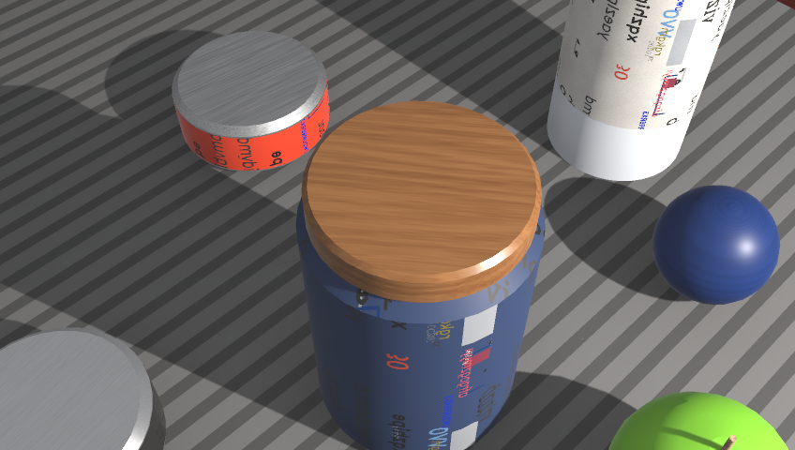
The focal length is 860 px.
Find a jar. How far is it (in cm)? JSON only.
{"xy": [419, 271], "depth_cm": 26.7}
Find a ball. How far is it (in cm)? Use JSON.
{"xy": [715, 245], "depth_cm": 38.1}
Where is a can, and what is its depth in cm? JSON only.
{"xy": [251, 100], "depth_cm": 46.0}
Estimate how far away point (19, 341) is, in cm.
36.8
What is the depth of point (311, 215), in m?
0.282
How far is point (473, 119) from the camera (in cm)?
30.9
